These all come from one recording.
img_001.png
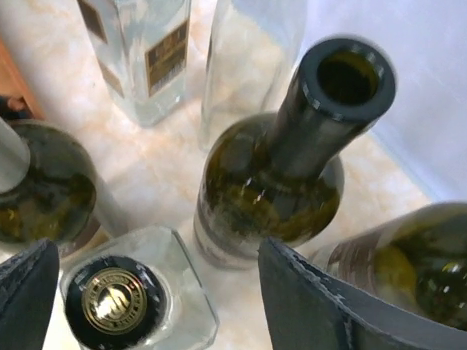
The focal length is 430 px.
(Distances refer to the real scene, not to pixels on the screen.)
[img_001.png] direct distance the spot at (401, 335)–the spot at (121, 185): 0.36 m
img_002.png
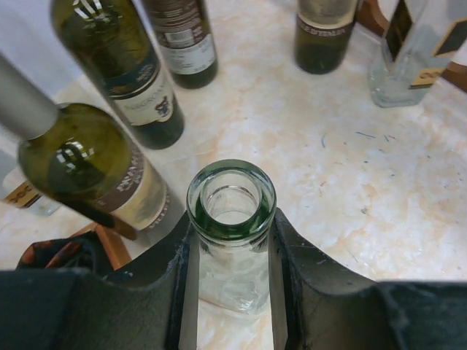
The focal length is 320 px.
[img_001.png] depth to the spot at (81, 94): 0.43 m
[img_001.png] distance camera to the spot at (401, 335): 0.08 m
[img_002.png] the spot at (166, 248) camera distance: 0.10 m
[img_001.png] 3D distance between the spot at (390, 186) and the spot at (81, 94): 0.32 m
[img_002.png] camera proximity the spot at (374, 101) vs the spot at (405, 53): the spot at (405, 53)
